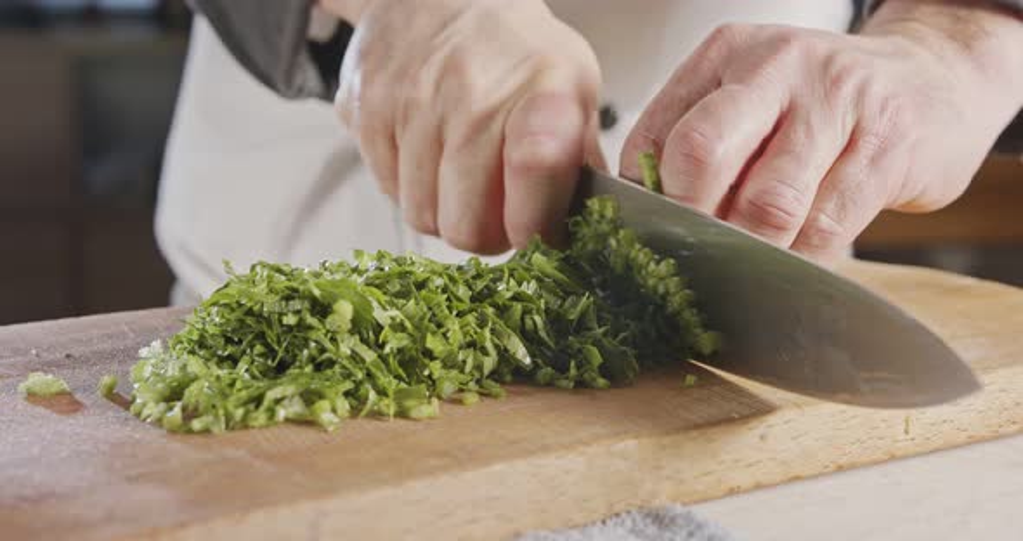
(1) Less than 0.3 metres from the camera: is that where the chef knife is?
Solution: no
(2) Find the distance between the pile of chopped greens located at column 418, row 333 and the camera. Report lengths in meters. No need to be exact. Tell me briefly.
Solution: Close to 0.73 metres.
(3) How far from the camera would you say the point at column 404, row 130 is (meters)? No need to be exact. Tell me briefly.
Solution: About 0.86 metres from the camera.
